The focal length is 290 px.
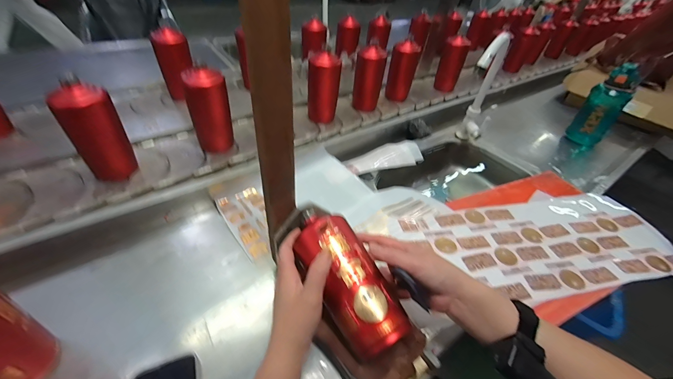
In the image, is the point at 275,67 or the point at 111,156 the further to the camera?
the point at 111,156

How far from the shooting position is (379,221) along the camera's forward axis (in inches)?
22.59

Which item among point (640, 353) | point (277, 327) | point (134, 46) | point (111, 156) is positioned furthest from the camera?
point (640, 353)

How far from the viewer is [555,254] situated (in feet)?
1.777

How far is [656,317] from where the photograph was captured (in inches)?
52.39

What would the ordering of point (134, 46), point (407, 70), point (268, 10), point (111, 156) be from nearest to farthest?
point (268, 10), point (111, 156), point (407, 70), point (134, 46)

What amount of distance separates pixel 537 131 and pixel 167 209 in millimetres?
1107

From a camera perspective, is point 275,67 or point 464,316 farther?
point 464,316

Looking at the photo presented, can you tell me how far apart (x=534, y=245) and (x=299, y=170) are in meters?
0.499

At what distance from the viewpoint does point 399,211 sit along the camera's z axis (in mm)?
595

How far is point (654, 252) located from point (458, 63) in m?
0.744

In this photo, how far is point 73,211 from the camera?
0.499 metres

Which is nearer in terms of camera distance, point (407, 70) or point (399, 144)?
point (399, 144)

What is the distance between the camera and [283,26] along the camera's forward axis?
26.3cm

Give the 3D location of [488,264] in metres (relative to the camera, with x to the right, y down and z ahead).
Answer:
(0.268, 0.133, 0.508)

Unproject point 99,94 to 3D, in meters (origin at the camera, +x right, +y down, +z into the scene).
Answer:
(-0.414, -0.166, 0.503)

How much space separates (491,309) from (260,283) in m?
0.325

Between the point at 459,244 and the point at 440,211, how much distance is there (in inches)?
3.35

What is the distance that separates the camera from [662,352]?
1301mm

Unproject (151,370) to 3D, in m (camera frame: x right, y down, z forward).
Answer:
(-0.224, 0.219, 0.348)

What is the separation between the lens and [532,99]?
113.5 cm

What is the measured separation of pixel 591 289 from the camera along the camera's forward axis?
48.7 cm

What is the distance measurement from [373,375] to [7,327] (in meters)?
0.389
